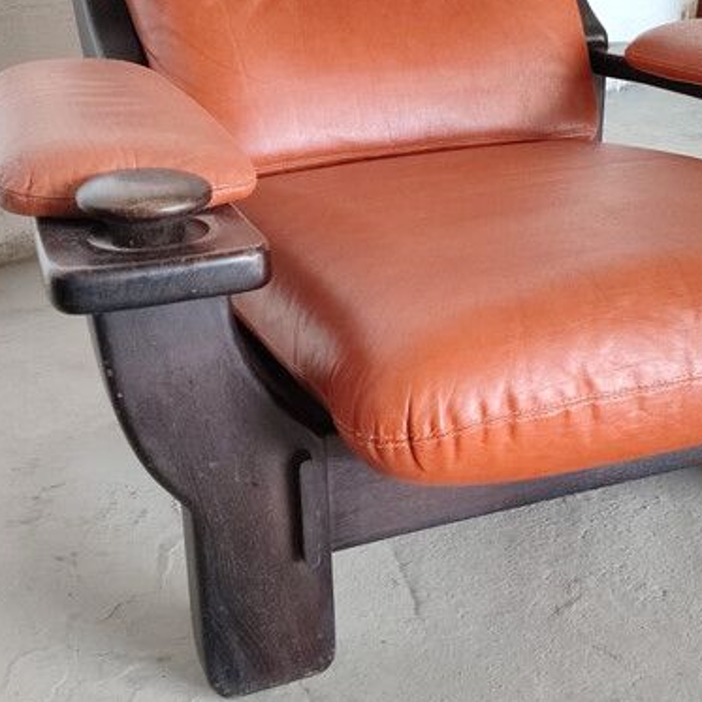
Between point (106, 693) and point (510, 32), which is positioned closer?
point (106, 693)

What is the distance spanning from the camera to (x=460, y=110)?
171 cm

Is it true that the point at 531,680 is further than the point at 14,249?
No

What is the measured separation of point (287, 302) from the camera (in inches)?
45.7

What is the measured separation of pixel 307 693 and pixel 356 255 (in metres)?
0.49

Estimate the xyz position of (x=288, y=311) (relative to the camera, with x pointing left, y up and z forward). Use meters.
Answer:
(0.06, 0.04, 1.15)

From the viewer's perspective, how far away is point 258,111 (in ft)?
5.26

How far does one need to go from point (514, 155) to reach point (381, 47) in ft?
0.87

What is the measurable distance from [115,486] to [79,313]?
0.83 m

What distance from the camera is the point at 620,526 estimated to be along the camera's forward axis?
151cm

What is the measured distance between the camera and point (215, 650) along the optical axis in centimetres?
120

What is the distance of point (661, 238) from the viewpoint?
3.80ft

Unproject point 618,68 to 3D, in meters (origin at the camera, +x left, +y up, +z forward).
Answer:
(-0.42, 0.44, 1.75)

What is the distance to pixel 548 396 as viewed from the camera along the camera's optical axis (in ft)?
3.22

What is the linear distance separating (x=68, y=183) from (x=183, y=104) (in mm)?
303

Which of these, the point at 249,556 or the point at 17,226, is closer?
the point at 249,556

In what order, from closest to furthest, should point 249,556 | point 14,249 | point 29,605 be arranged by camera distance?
point 249,556, point 29,605, point 14,249

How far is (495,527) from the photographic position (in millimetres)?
1522

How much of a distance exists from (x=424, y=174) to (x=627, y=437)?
22.9 inches

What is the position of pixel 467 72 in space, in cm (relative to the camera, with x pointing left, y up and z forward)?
(-18, 43, 173)

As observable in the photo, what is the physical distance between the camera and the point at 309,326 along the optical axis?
1.09 meters

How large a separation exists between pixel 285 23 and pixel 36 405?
77 cm

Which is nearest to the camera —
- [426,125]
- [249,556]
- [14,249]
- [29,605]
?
[249,556]
